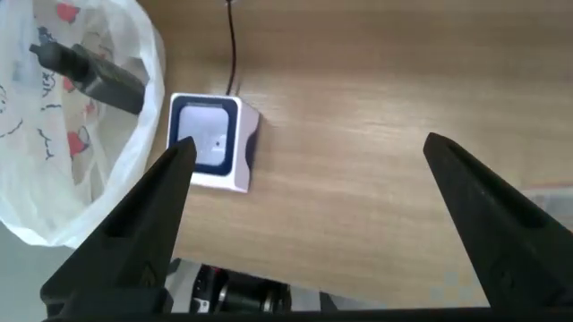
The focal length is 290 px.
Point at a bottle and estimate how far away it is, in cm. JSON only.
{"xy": [100, 79], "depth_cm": 35.3}
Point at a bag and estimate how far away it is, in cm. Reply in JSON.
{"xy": [76, 142], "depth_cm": 44.0}
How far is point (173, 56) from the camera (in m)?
0.440
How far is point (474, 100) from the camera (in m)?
0.348
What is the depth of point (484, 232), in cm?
8.6
